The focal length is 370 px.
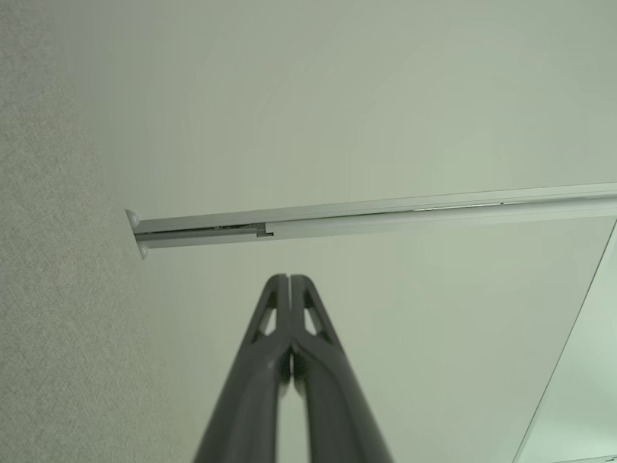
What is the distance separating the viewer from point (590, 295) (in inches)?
36.30

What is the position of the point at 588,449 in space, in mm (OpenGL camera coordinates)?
(987, -765, -1234)

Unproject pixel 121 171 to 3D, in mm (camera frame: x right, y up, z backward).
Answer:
(-344, 110, -680)

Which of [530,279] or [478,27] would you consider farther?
[530,279]

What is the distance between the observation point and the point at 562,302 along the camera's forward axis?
0.933m

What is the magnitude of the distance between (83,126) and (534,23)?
72.0cm

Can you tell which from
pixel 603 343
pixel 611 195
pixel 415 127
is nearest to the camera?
pixel 415 127

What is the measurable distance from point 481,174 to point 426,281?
0.857 ft

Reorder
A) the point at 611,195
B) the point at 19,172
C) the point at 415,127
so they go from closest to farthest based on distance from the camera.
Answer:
1. the point at 19,172
2. the point at 415,127
3. the point at 611,195

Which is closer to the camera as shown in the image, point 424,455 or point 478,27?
point 478,27

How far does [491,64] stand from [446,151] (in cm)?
16.3

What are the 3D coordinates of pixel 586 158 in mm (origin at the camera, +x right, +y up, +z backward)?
(575, 152, -778)

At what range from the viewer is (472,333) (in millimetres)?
947

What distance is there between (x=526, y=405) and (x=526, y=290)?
0.465 metres

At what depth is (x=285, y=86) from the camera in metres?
0.652

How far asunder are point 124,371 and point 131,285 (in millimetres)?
89

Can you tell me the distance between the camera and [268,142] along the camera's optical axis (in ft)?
2.268

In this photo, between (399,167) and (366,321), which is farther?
(366,321)

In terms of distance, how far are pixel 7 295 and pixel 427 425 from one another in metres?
1.191

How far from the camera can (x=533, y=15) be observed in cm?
64.6

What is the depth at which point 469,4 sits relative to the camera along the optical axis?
628mm

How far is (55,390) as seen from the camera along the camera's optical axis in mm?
218

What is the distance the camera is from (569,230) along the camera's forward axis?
0.840 metres
